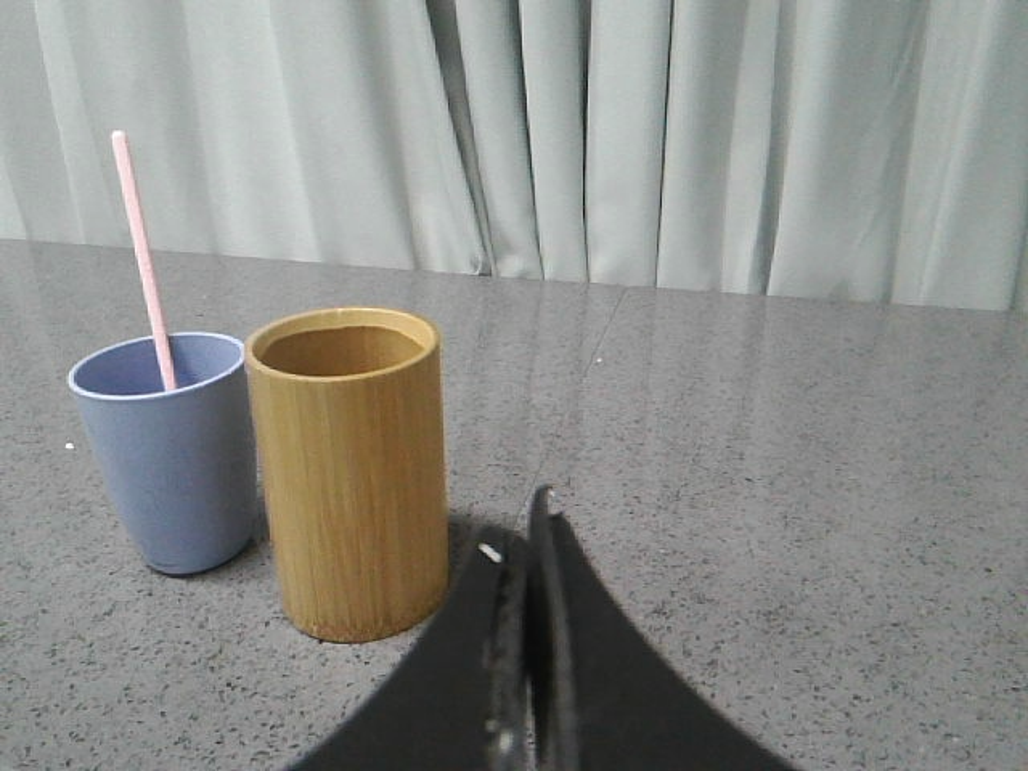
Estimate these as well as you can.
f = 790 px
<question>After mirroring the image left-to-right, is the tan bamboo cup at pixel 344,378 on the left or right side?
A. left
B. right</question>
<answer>B</answer>
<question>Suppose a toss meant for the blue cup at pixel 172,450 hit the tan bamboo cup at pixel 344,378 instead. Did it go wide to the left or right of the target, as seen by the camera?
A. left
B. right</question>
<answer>B</answer>
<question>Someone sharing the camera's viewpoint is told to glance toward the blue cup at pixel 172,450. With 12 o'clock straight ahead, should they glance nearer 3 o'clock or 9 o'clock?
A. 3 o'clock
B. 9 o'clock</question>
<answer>B</answer>
